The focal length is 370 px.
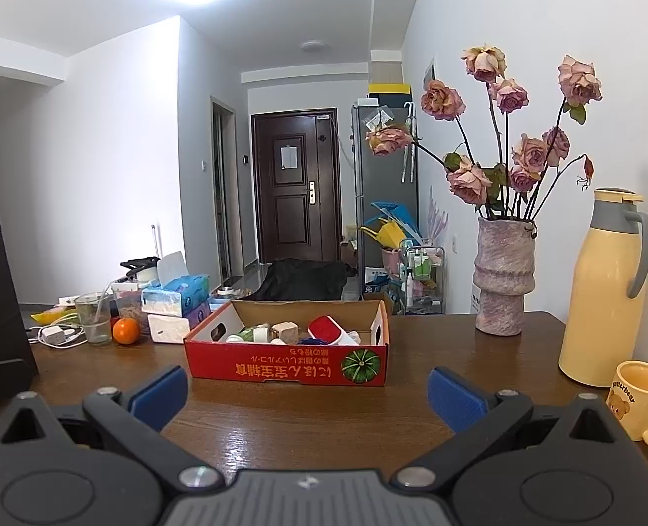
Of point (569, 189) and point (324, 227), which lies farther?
point (324, 227)

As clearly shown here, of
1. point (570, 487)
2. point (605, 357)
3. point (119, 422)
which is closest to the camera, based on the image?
point (570, 487)

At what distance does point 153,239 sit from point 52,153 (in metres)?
1.52

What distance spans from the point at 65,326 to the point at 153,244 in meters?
2.31

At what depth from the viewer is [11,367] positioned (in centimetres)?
47.5

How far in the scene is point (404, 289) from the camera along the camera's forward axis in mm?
2339

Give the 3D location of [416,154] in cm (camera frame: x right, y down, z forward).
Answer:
(81.2, -95.7, 309.0)

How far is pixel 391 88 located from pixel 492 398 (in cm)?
349.4

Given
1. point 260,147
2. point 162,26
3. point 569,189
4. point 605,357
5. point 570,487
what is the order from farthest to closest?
point 260,147
point 162,26
point 569,189
point 605,357
point 570,487

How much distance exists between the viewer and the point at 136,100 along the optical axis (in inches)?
105.26

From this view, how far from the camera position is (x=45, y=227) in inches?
116.71

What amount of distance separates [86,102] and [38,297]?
2.15 m

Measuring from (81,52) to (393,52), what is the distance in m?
3.20

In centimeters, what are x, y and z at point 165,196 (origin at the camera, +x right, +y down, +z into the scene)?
(-130.4, -56.6, 283.5)

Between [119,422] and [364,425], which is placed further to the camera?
[364,425]

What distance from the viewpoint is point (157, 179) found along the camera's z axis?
2807mm

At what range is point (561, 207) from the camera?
2.771 ft

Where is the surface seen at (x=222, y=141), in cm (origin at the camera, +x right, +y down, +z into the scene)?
(-119.2, -146.1, 413.8)

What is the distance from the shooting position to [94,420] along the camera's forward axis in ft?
0.22

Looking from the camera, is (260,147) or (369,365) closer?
(369,365)

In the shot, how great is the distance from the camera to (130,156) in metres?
2.77

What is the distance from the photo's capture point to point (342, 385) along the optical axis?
1.787 ft

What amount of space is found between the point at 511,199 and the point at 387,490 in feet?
2.44
